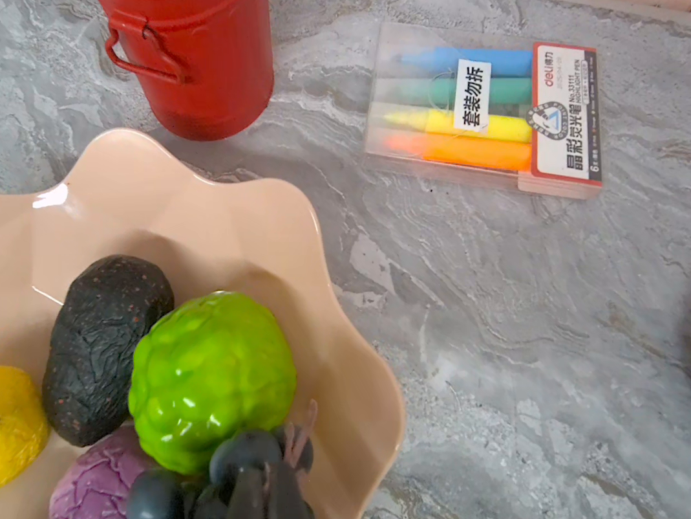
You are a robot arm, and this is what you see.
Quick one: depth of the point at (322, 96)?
0.298 m
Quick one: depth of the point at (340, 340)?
0.202 m
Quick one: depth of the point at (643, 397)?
0.266 m
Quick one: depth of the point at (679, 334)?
0.277 m
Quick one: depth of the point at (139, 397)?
0.166 m
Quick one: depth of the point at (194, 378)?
0.161 m
